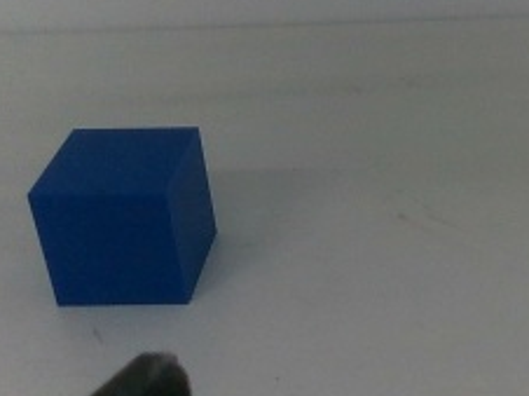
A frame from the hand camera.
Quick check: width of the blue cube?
approx. 69mm

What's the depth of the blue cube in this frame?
approx. 387mm

